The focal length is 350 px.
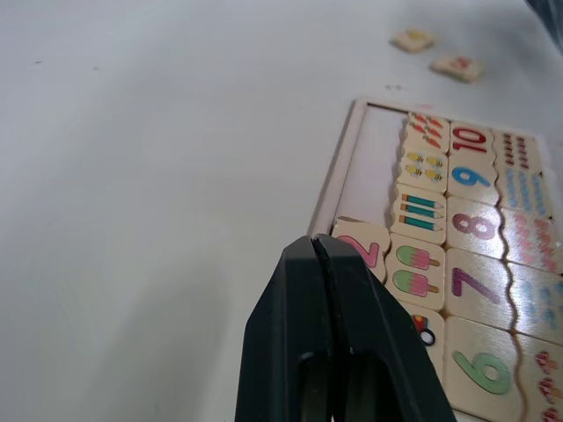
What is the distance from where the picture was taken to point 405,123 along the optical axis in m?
0.23

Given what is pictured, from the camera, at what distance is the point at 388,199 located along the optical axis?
7.50 inches

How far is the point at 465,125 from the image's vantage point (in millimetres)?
234

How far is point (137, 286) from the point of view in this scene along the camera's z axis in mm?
151

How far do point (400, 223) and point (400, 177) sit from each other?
3.5cm

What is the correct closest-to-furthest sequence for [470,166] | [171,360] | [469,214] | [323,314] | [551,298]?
[323,314]
[171,360]
[551,298]
[469,214]
[470,166]

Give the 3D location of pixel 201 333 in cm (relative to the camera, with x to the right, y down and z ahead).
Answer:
(-3.3, 5.0, 14.0)

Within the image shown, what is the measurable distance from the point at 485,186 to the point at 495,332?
89 mm

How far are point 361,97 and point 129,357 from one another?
220 millimetres

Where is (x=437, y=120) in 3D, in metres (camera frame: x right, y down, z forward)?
(0.106, -0.062, 0.235)

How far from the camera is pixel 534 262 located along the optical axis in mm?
165

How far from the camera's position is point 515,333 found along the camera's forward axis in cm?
14.3

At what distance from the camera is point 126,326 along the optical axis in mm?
140

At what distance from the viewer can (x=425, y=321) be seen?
144 mm

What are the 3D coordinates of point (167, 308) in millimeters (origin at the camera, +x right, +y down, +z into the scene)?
(-49, 41, 146)

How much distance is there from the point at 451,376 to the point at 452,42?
0.999 ft

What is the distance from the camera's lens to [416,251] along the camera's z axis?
0.547 feet

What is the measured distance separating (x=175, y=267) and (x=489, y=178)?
0.18 m

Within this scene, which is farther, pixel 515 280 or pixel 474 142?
pixel 474 142

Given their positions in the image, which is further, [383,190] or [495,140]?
[495,140]

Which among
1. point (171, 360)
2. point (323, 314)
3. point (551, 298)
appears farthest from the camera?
point (551, 298)

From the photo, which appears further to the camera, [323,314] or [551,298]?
[551,298]

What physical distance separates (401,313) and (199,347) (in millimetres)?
96
